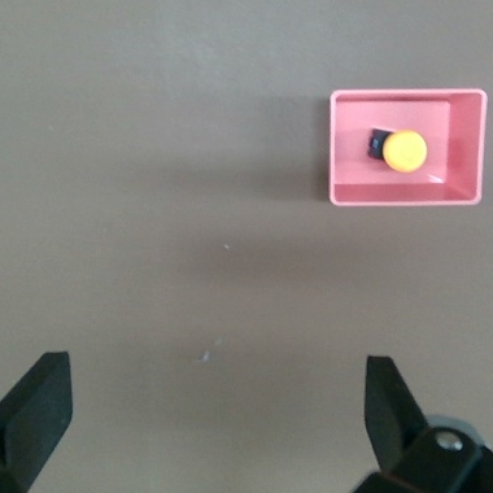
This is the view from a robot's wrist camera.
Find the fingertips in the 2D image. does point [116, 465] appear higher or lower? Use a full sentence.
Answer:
In the 2D image, point [116, 465] appears lower than the fingertips.
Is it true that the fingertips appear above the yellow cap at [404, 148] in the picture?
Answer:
No.
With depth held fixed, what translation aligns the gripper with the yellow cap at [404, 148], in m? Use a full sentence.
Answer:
The lateral and vertical move bringing the gripper in line with the yellow cap at [404, 148] is 0.148 metres to the right and 0.060 metres up.
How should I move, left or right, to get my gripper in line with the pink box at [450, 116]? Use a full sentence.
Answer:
From the hand's current position, the pink box at [450, 116] is to the right.
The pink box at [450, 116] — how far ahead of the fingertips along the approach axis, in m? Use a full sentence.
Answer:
The gripper's remaining advance to be level with the pink box at [450, 116] is 0.378 metres.
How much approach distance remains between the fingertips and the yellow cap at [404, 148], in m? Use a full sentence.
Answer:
Along where the gripper points, the separation between its tips and the yellow cap at [404, 148] is 0.300 metres.
